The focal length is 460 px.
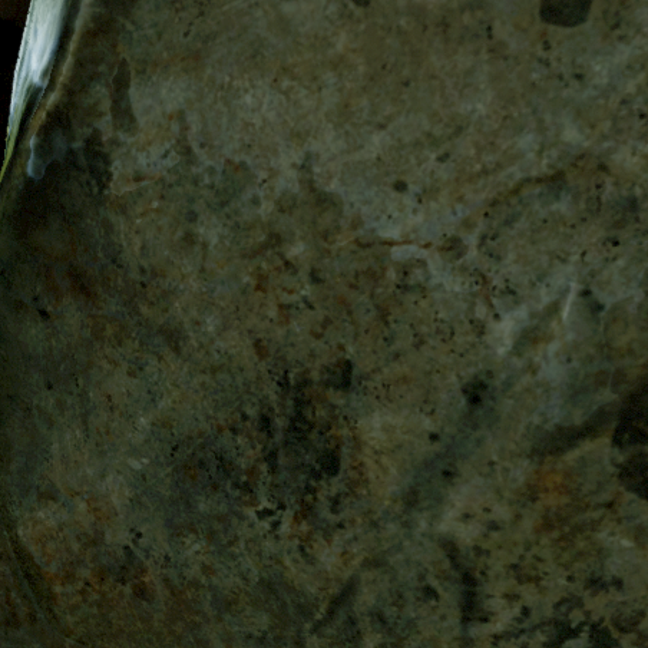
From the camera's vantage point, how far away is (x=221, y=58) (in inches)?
30.9

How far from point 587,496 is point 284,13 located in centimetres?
92

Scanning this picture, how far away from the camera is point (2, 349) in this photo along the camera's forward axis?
3.27 feet

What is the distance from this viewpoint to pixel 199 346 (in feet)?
2.75

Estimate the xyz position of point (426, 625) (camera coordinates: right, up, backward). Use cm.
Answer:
(18, -53, -79)

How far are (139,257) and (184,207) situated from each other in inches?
5.0

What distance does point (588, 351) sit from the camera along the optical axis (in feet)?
2.28

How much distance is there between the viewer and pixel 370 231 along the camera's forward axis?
0.74 metres

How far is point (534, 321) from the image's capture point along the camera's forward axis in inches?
27.5

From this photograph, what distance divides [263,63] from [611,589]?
105 centimetres

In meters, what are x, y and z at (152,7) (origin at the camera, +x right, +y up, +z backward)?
(-0.29, 0.54, -0.81)

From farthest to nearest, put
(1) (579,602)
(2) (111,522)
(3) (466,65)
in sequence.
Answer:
(2) (111,522), (1) (579,602), (3) (466,65)

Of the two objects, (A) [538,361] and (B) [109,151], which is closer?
(A) [538,361]

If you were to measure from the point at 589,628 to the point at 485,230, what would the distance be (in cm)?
69

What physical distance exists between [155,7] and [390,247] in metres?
0.58

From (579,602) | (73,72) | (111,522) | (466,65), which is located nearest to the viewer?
(466,65)

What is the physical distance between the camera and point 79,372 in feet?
3.07

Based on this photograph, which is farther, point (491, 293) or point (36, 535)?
point (36, 535)

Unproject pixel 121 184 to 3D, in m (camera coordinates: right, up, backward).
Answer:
(-0.36, 0.25, -0.84)

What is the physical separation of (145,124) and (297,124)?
28cm

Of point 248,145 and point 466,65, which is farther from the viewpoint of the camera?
point 248,145

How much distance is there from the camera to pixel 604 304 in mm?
678

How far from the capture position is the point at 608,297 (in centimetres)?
68
